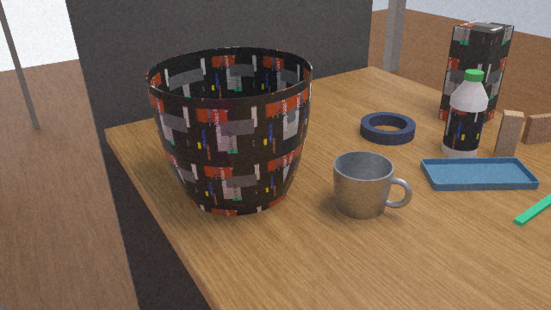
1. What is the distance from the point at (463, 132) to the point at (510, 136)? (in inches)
3.2 inches
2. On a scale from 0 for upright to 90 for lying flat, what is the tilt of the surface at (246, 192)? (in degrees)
16 degrees
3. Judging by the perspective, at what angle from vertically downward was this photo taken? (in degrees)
61 degrees
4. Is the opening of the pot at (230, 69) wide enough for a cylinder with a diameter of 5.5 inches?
Yes
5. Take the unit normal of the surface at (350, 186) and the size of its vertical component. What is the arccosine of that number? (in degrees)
87 degrees
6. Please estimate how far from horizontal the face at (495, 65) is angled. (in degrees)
90 degrees
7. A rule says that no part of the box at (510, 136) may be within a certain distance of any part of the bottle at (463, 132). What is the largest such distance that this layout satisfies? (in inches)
1.1 inches
